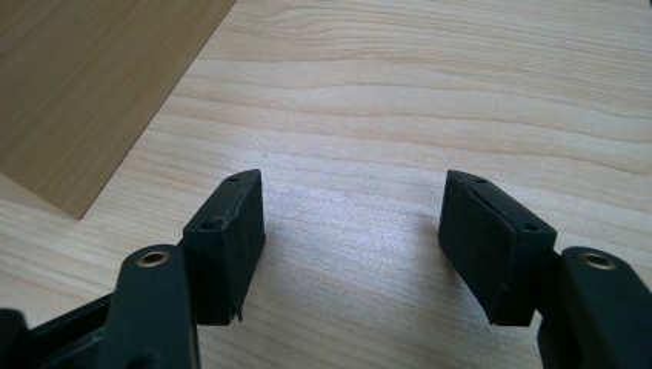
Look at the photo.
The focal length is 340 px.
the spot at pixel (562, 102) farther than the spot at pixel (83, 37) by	4.0 cm
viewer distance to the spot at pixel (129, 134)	12.1 cm
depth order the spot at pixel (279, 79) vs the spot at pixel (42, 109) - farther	The spot at pixel (279, 79)
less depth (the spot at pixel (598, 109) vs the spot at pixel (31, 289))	The spot at pixel (31, 289)
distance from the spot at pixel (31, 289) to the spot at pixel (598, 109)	20.9 cm
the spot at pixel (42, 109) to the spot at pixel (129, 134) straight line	3.2 cm
